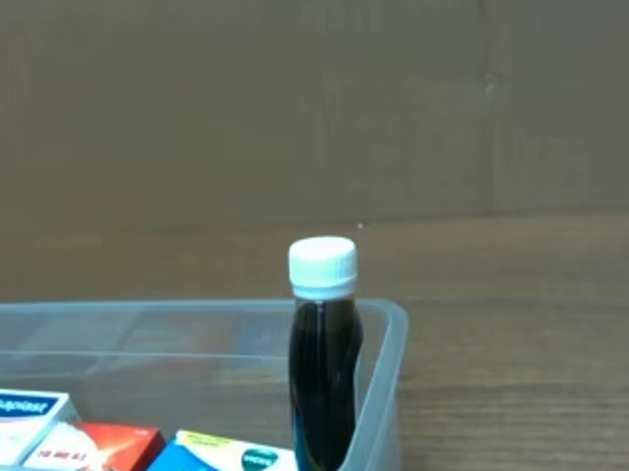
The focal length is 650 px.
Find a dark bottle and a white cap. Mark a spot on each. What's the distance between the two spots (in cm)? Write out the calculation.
Dark bottle: at (326, 336), depth ≈ 28.4 cm
White cap: at (322, 256), depth ≈ 27.8 cm
Gap across the image ≈ 3.5 cm
Depth gap = 28.4 − 27.8 = 0.6 cm
Straight-line distance = √(gap across the image² + depth gap²) = √(3.5² + 0.6²) = 3.6 cm
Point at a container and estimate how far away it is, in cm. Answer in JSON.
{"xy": [170, 366], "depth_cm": 38.1}
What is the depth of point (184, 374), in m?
0.381
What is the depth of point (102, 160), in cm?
72.7
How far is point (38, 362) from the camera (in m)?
0.418
